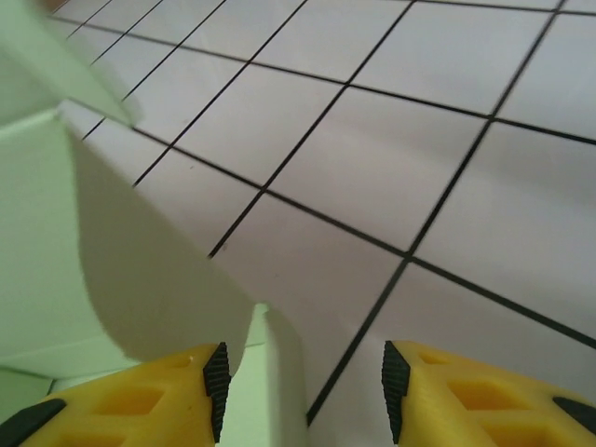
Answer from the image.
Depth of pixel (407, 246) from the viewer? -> 18.7 centimeters.
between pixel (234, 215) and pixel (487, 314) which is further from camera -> Pixel (234, 215).
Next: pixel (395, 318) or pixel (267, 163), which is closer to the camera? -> Pixel (395, 318).
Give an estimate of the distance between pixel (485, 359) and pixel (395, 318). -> 4.0 centimeters.
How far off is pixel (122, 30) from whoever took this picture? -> 41.9 centimeters.
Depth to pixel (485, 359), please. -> 15.1 centimeters.
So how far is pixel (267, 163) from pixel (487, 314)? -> 15.6 centimeters.
